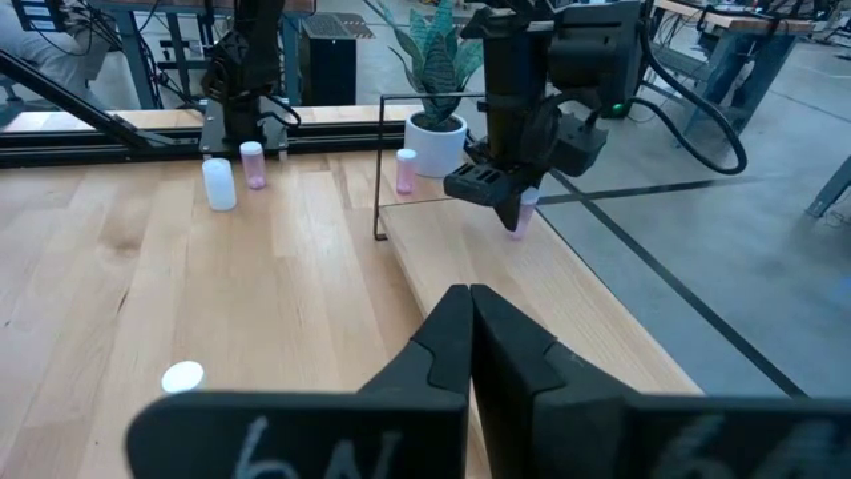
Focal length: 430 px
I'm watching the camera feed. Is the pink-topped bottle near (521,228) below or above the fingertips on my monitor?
above

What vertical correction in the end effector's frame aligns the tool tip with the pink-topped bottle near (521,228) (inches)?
down by 4.5 in

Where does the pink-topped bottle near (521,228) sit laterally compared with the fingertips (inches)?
right by 4.1 in

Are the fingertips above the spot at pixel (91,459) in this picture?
yes

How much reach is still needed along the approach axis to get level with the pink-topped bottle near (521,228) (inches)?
14.8 in

